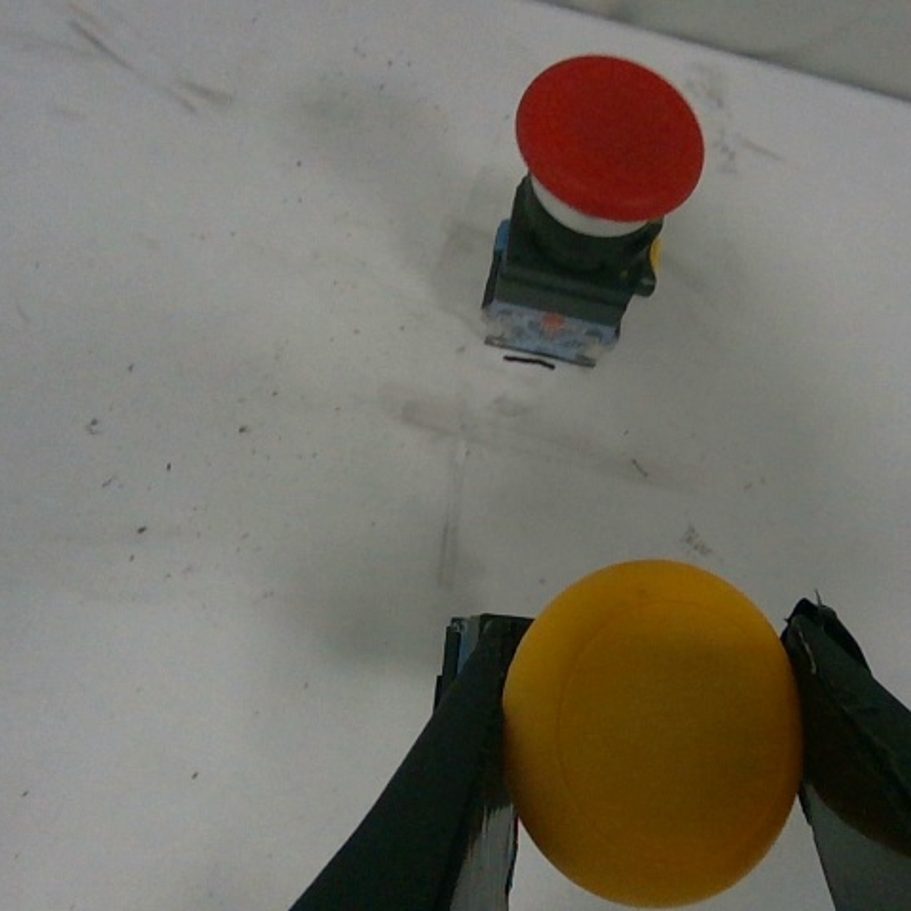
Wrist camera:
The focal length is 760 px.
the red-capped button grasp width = 1.5 inches
